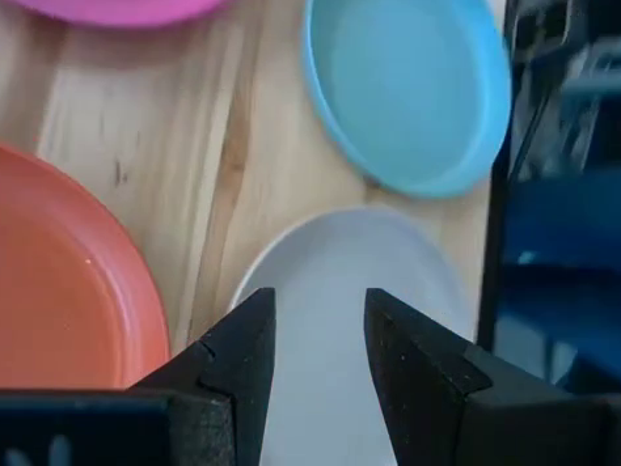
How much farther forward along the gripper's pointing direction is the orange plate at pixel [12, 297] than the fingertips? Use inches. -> 2.7
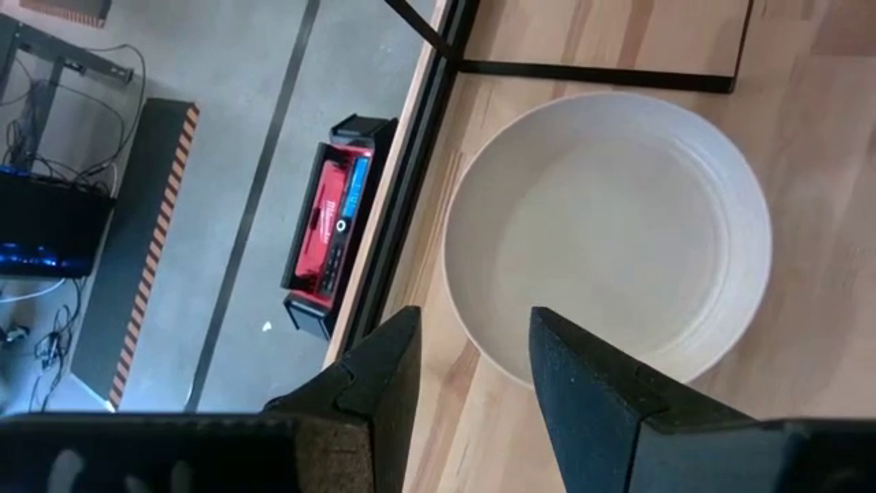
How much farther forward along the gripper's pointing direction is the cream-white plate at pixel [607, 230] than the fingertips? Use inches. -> 7.6
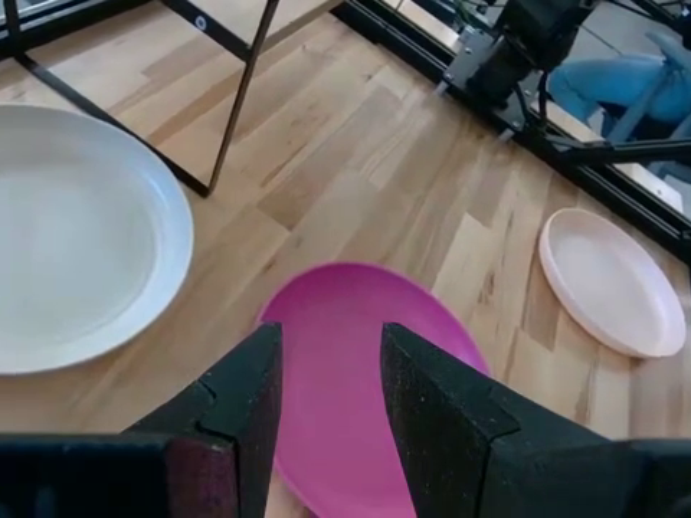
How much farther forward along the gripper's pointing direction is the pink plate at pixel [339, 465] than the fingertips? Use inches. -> 5.7
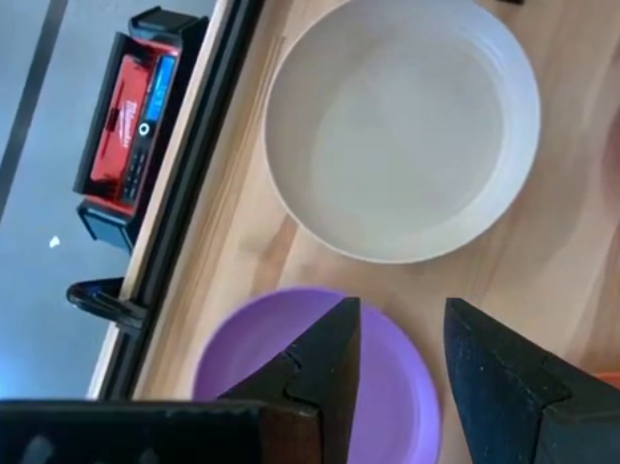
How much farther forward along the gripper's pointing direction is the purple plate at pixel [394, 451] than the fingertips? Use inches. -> 6.1
